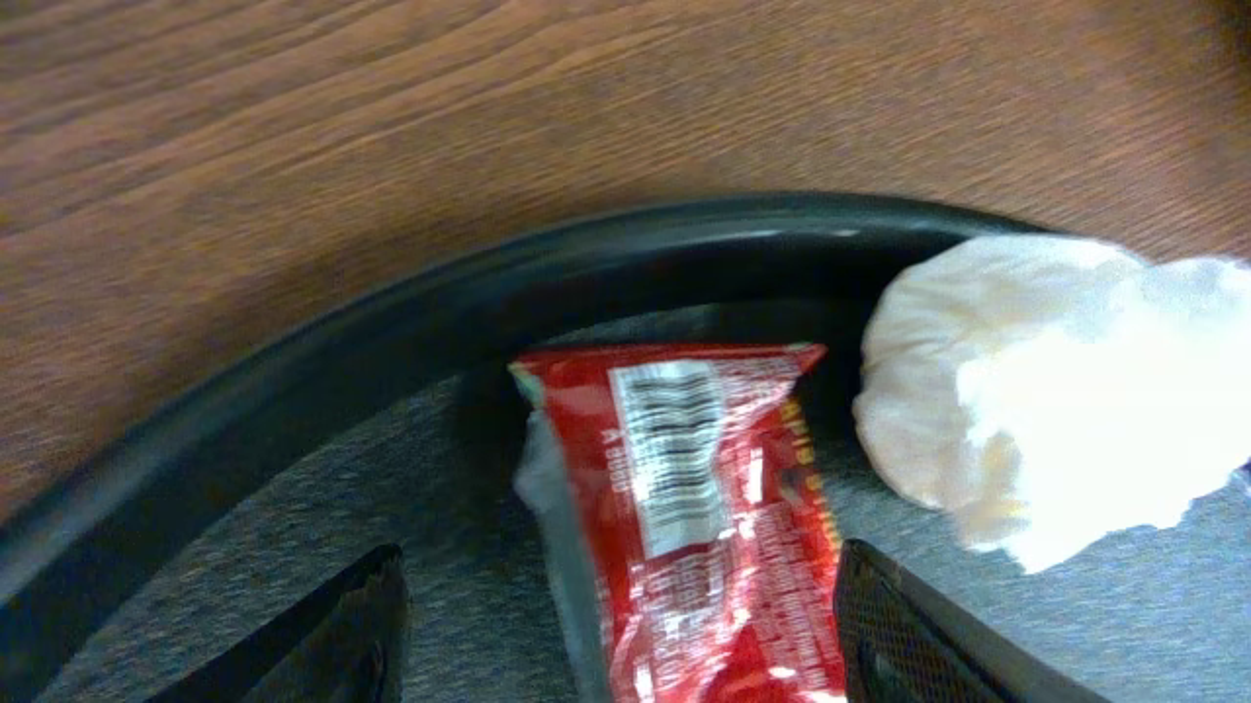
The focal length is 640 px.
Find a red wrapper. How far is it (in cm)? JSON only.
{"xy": [671, 420], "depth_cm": 10.5}
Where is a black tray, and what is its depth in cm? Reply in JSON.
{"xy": [372, 411], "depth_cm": 11.2}
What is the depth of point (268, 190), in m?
0.120
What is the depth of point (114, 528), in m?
0.094
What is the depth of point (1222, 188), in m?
0.159
